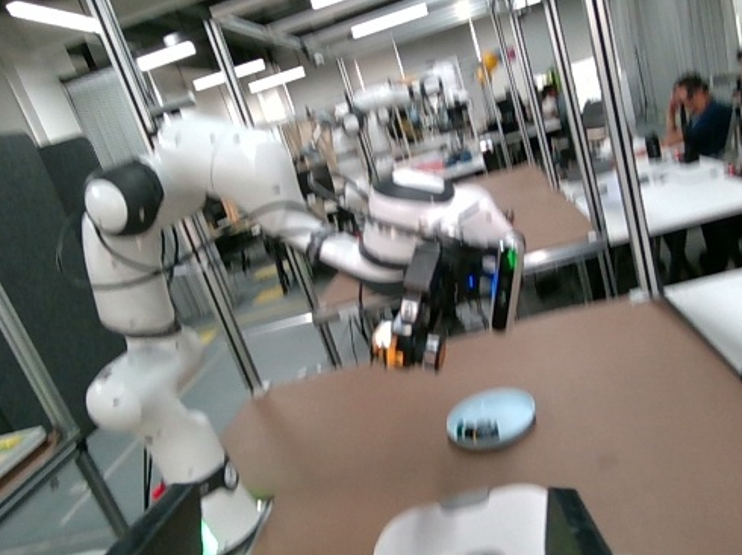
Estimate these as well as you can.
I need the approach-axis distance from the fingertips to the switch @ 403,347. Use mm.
425
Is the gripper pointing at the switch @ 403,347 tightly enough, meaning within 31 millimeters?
no
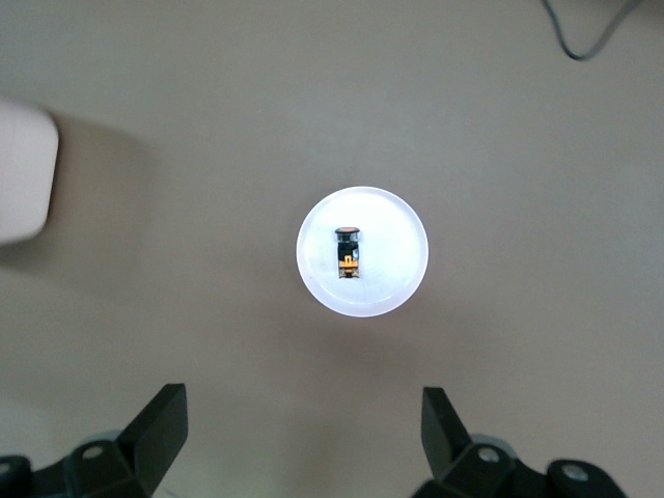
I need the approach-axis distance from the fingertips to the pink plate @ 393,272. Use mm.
413
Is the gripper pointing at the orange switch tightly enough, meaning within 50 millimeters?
yes
